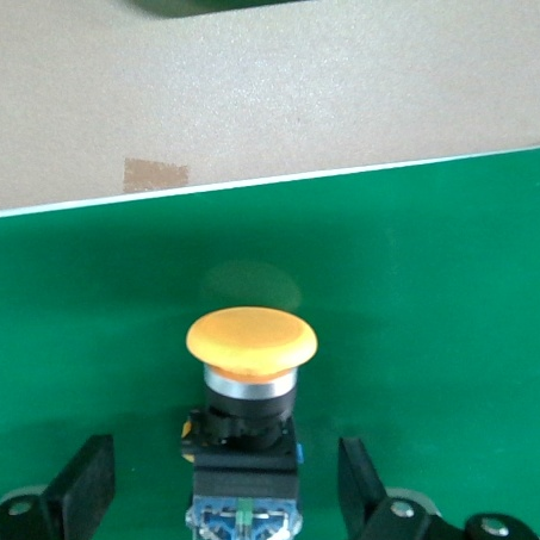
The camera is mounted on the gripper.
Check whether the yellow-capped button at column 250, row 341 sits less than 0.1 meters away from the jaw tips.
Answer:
Yes.
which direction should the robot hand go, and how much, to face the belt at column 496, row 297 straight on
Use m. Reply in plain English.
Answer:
To aim the arm at the belt at column 496, row 297, jog it 0.091 meters right and 0.057 meters up.
